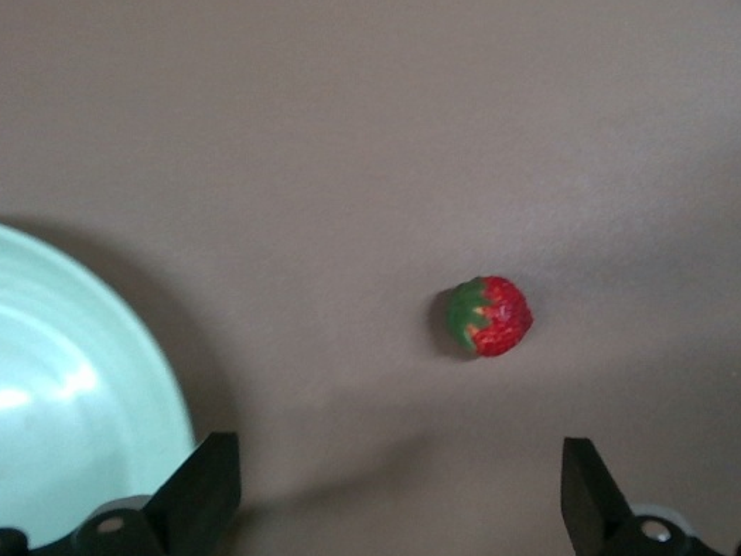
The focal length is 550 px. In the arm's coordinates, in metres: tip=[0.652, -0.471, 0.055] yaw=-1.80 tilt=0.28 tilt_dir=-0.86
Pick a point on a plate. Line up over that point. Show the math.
Plate: at (84, 418)
Going straight down, the gripper lands at: (387, 435)
Error right in the image ≈ -0.112 m
Error up in the image ≈ 0.012 m
Image right, in the arm's axes = (cos(yaw), sin(yaw)) = (cos(-1.80), sin(-1.80)) = (-0.227, -0.974)
Image up, in the arm's axes = (-sin(yaw), cos(yaw)) = (0.974, -0.227)
Move = error right · image right + error up · image up = -0.112 · (-0.227, -0.974) + 0.012 · (0.974, -0.227) = (0.037, 0.106) m
Goal = tip + move = (0.652, -0.471) + (0.037, 0.106) = (0.689, -0.365) m
Length of the move = √(0.037² + 0.106²) = 0.112 m
Lined up before moving (within 0.02 m)? 0.112 ≥ 0.02, so no
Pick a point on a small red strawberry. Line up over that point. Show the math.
Small red strawberry: at (489, 317)
Going straight down, the gripper lands at: (387, 435)
Error right in the image ≈ 0.038 m
Error up in the image ≈ 0.046 m
Image right, in the arm's axes = (cos(yaw), sin(yaw)) = (cos(-1.80), sin(-1.80)) = (-0.227, -0.974)
Image up, in the arm's axes = (-sin(yaw), cos(yaw)) = (0.974, -0.227)
Move = error right · image right + error up · image up = 0.038 · (-0.227, -0.974) + 0.046 · (0.974, -0.227) = (0.036, -0.047) m
Goal = tip + move = (0.652, -0.471) + (0.036, -0.047) = (0.688, -0.518) m
Length of the move = √(0.036² + (-0.047)²) = 0.059 m
Lined up before moving (within 0.02 m)? 0.059 ≥ 0.02, so no
